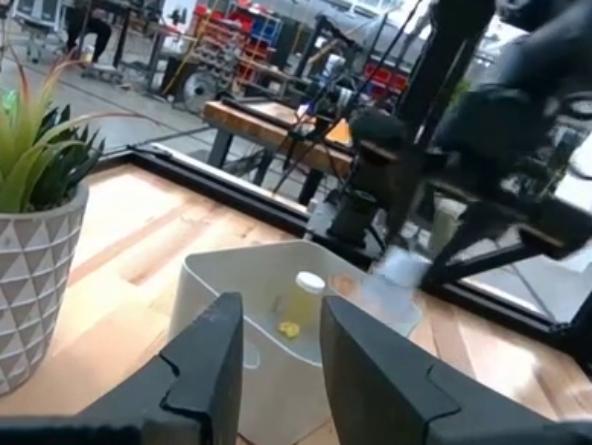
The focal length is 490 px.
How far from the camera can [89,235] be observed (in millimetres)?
495

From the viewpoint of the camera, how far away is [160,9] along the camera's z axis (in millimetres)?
4131

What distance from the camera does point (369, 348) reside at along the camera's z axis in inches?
3.13

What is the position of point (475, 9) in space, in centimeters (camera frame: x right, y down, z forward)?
(20.4, -24.5, 59.8)

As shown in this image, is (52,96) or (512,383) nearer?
(52,96)

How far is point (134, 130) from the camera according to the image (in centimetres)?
318.3

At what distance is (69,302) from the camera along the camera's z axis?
381mm

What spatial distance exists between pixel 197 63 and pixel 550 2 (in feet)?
13.093

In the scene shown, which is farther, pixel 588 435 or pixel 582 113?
pixel 582 113

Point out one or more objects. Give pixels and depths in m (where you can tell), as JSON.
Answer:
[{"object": "basket", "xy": [256, 323]}, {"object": "yellowish bottle", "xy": [294, 300], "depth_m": 0.456}]

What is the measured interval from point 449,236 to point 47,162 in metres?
0.304

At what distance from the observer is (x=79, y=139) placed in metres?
0.274

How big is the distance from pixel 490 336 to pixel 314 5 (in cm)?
371.8

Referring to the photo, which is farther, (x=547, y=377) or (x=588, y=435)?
(x=547, y=377)

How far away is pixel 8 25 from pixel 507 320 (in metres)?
4.473

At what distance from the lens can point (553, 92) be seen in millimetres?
350

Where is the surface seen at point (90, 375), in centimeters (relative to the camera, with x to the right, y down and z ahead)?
(-14.1, 10.5, 32.1)

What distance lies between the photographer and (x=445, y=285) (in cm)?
75.5
